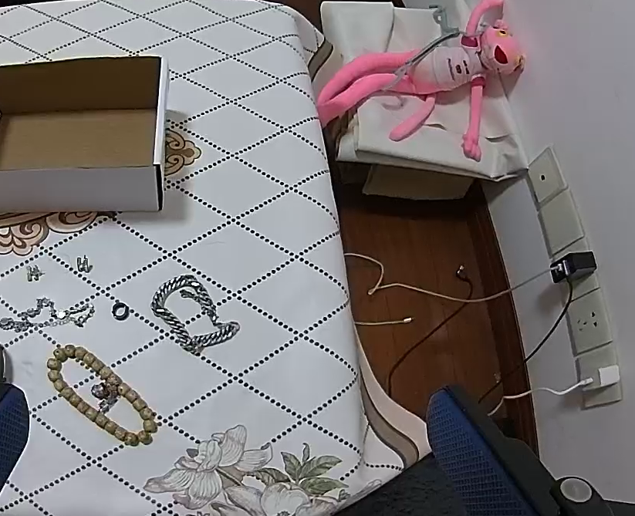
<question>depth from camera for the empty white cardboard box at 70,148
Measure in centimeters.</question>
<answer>Approximately 38.1cm.</answer>
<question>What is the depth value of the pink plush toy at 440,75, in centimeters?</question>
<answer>Approximately 82.9cm.</answer>
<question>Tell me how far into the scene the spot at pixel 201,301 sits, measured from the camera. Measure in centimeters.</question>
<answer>Approximately 36.0cm.</answer>
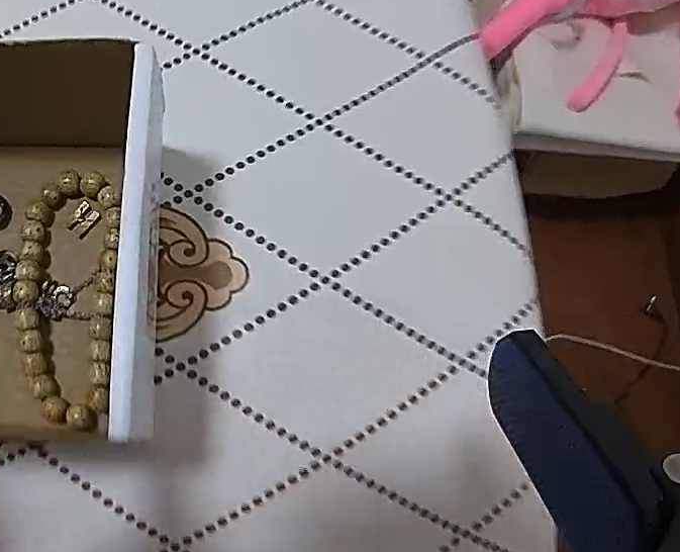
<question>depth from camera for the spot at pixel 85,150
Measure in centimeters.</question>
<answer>Approximately 22.6cm.</answer>
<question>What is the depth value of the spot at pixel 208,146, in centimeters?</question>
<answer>Approximately 23.9cm.</answer>
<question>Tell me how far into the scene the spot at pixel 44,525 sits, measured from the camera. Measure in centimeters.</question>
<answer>Approximately 19.2cm.</answer>
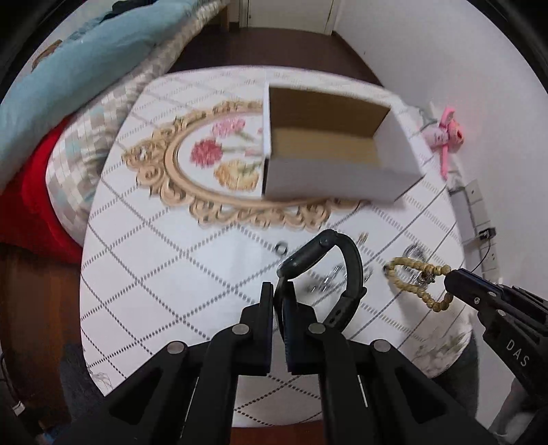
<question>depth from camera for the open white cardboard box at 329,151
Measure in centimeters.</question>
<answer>Approximately 25.9cm.</answer>
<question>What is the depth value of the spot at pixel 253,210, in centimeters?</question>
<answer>Approximately 22.3cm.</answer>
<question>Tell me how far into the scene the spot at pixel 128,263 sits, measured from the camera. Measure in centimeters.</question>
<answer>Approximately 18.9cm.</answer>
